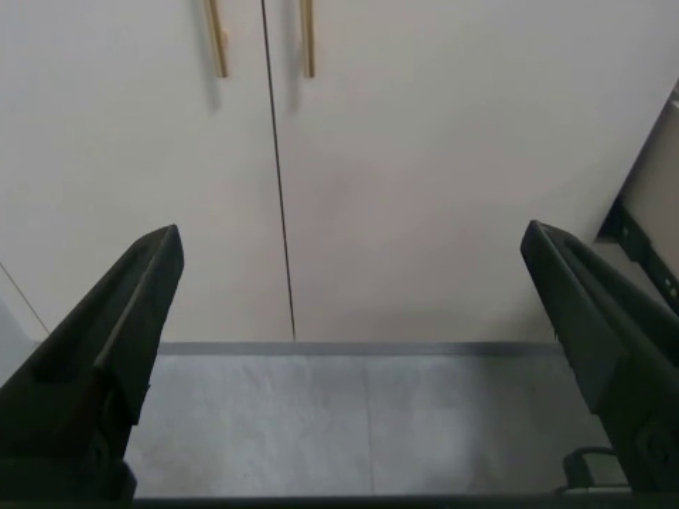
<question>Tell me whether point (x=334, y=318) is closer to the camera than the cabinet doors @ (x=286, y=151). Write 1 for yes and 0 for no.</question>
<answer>0</answer>
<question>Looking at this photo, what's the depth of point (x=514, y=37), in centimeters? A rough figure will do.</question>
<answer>44 cm</answer>
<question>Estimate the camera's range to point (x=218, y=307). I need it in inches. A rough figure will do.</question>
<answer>27 in</answer>
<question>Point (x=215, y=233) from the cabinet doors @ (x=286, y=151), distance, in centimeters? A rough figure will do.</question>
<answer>15 cm</answer>
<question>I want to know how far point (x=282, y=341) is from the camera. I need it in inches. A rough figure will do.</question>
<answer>30 in</answer>
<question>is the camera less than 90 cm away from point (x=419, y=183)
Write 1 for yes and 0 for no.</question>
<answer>1</answer>
